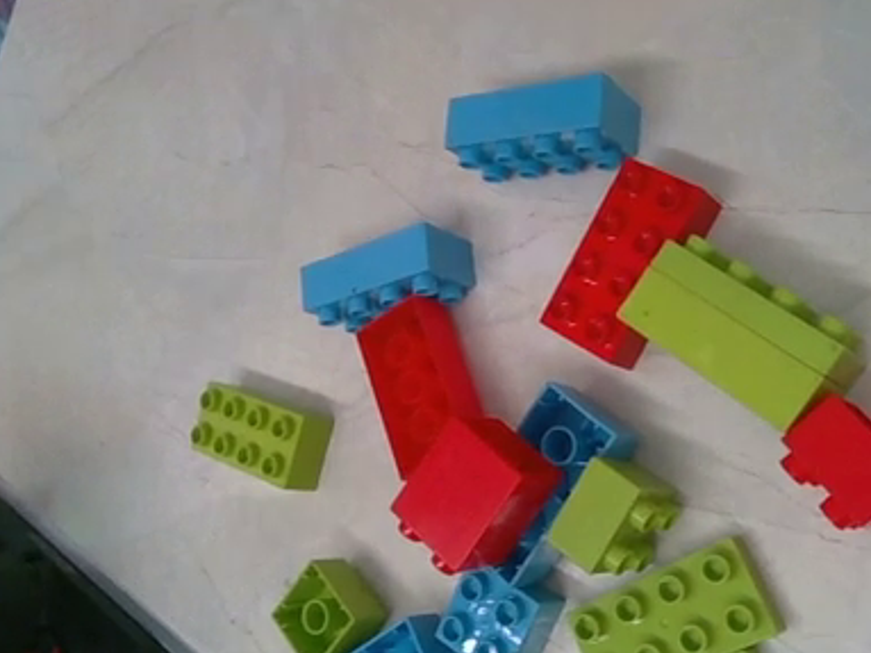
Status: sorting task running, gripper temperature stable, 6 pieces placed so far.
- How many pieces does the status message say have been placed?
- The status message says 6 pieces have been placed so far.
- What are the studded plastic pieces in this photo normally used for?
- They are toy blocks that snap together to build things.
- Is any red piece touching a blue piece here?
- Yes, it is.
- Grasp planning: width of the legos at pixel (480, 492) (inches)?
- 1.6 in
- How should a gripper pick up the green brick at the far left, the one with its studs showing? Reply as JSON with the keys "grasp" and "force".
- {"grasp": "close the fingers on two opposite flat sides", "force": "gentle but firm"}
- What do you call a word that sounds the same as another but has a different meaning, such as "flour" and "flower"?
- Such a word is called a homophone.
